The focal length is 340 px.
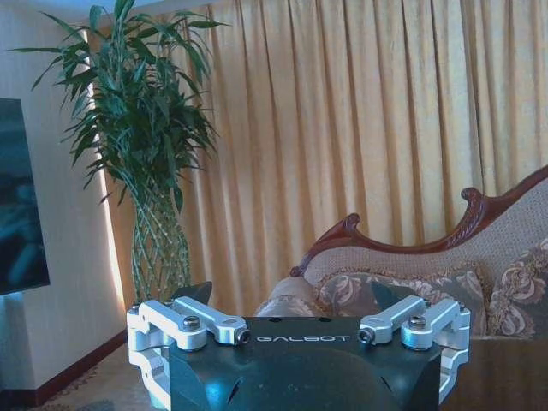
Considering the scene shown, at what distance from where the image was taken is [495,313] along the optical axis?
1.324 m

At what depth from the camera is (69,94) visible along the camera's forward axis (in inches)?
87.72

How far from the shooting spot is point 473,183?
6.499 feet

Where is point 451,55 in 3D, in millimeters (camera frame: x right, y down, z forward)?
(1036, -909, 1965)

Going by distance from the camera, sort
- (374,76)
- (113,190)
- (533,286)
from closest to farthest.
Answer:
(533,286) < (374,76) < (113,190)

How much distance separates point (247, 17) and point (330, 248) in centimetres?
162.3

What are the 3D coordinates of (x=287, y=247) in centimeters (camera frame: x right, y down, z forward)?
(8.1, 26.2, 232.8)

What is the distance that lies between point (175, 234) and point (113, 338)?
1237 mm

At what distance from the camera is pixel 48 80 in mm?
2053

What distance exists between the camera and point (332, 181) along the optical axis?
86.28 inches

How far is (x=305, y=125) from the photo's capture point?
2.208 m

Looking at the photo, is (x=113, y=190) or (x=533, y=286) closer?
(x=533, y=286)

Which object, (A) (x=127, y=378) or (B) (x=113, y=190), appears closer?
(A) (x=127, y=378)

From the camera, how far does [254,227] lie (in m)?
2.351

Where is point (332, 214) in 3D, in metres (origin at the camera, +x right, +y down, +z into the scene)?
(0.373, 0.031, 2.206)

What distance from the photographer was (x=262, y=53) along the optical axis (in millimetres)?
2215

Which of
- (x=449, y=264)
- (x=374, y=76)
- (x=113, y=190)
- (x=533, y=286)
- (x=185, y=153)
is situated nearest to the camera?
(x=533, y=286)

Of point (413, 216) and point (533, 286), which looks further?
point (413, 216)

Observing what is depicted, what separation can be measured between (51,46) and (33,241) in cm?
131.5

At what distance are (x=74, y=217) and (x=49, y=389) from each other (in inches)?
40.14

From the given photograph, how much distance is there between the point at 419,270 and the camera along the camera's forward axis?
1534 mm

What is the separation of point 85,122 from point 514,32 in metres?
2.403

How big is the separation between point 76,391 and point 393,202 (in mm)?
2223
